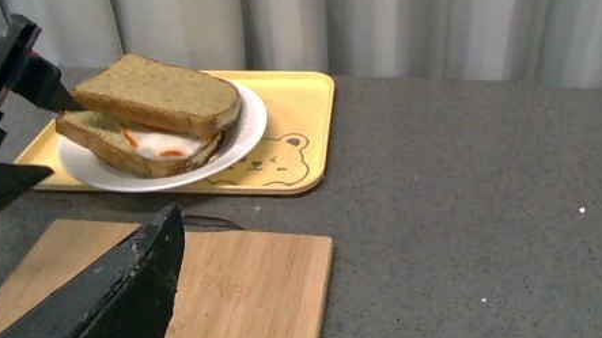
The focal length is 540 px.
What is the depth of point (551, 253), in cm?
44.7
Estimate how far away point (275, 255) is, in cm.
42.5
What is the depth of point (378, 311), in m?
0.40
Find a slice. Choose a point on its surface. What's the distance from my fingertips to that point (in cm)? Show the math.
Where the fingertips would meet: pixel (392, 219), depth ≈ 10.0 cm
Slice: pixel (142, 90), depth ≈ 51.3 cm
Ahead = object depth − fingertip depth = 51.3 − 10.0 = 41.3 cm
Right of the fingertips ≈ -20.5 cm
Down from the fingertips ≈ -3.0 cm
Total distance = √(ahead² + right² + down²) = √(41.3² + (-20.5)² + (-3.0)²) = 46.2 cm
